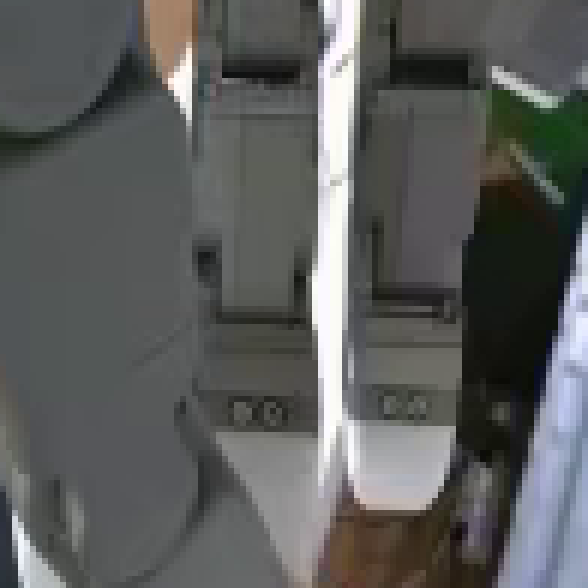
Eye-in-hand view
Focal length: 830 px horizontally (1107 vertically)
Tell me: the point at (477, 513) or the point at (555, 315), which is nearer the camera?
Answer:
point at (555, 315)
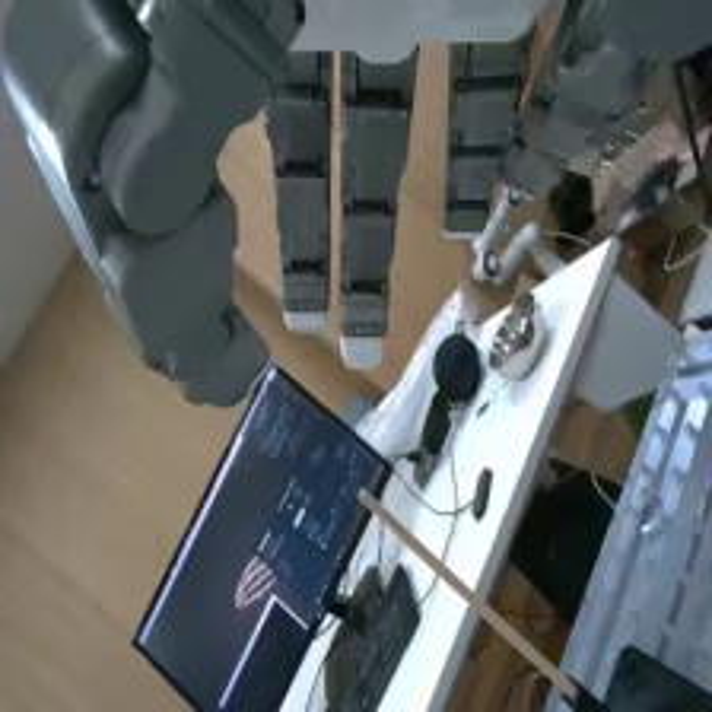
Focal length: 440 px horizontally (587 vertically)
Tell me: the point at (313, 386) or the monitor near (265, 548), which is nearer the camera?
Answer:
monitor near (265, 548)
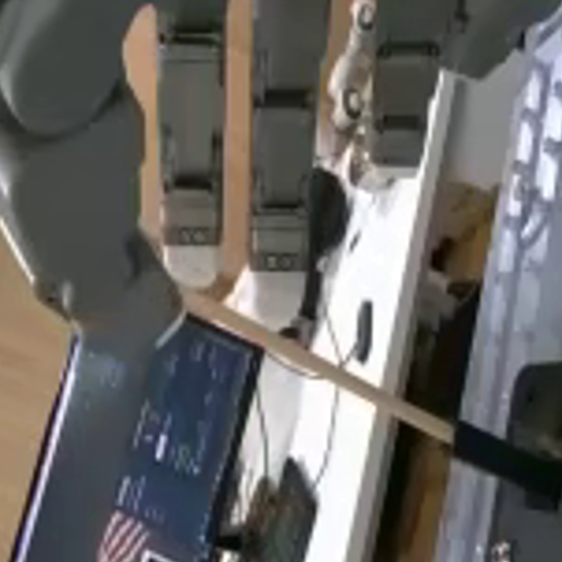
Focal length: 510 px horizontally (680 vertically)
Tell me: the point at (310, 489) or the point at (106, 381), which is nearer the camera?
Answer:
point at (310, 489)
